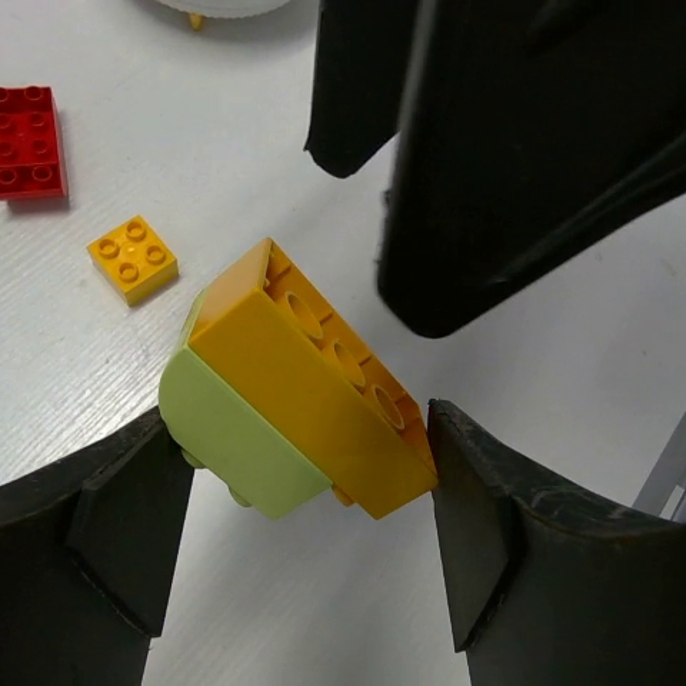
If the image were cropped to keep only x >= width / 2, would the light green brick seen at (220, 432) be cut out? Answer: Yes.
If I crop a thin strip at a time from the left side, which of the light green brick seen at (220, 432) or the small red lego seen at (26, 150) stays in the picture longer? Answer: The light green brick.
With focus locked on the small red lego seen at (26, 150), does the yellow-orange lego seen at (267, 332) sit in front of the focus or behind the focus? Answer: In front of the focus.
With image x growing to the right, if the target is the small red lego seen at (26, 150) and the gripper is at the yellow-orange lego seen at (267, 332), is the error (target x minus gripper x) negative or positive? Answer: Negative.
